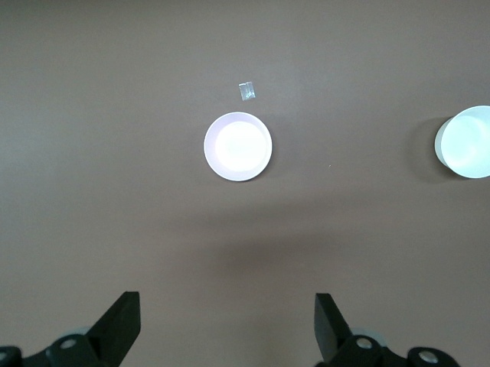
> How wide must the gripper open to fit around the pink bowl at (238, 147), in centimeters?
Something like 12.2 centimeters.
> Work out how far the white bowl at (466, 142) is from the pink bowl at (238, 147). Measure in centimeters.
I'd say 41.1 centimeters.
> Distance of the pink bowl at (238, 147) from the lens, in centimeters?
About 55.2 centimeters from the camera.
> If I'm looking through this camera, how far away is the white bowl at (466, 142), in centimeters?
Roughly 52.8 centimeters.
